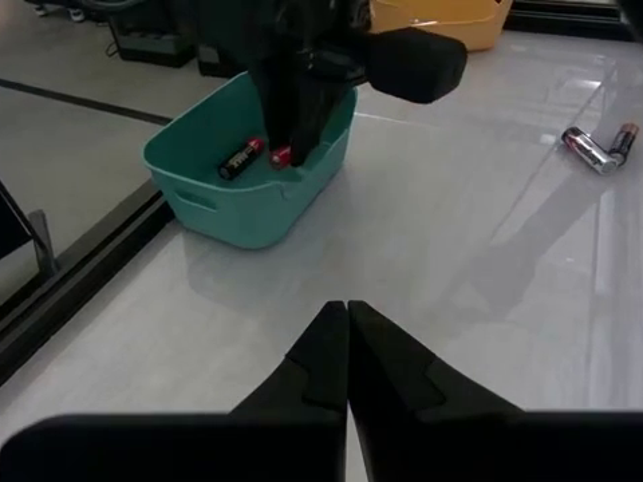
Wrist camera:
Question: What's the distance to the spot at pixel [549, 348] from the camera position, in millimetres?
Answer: 233 mm from the camera.

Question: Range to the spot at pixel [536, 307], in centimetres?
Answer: Maybe 25.2 cm.

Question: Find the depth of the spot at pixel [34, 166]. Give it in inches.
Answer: Somewhere near 72.5 in.

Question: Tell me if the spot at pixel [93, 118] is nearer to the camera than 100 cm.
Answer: nope

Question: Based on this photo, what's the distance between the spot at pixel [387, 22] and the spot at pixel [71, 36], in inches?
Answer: 133.2 in or so.

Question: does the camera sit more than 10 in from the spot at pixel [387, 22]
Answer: yep

